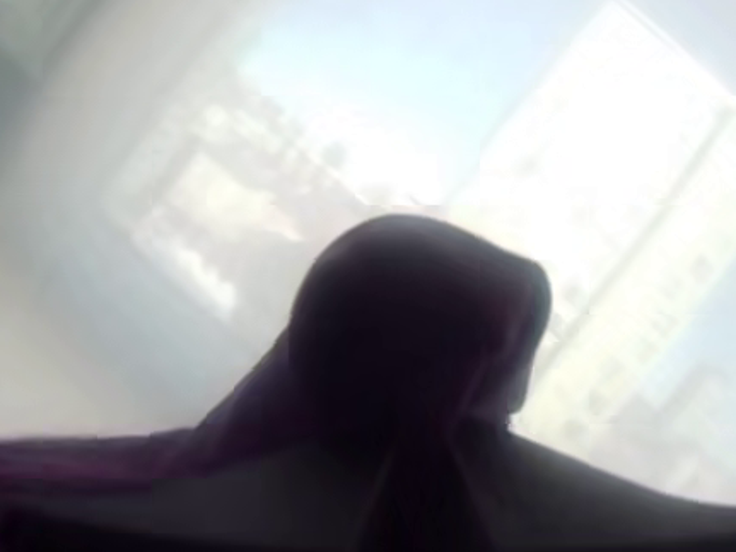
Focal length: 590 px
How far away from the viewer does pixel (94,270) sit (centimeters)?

Roughly 55.3 cm

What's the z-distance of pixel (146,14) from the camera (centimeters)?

Roughly 53.8 cm

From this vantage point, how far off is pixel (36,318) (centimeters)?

Roughly 56.1 cm

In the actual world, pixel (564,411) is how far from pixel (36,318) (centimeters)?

Roughly 54.4 cm

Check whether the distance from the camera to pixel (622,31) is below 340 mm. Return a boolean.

False

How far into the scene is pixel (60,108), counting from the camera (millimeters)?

Roughly 553 mm

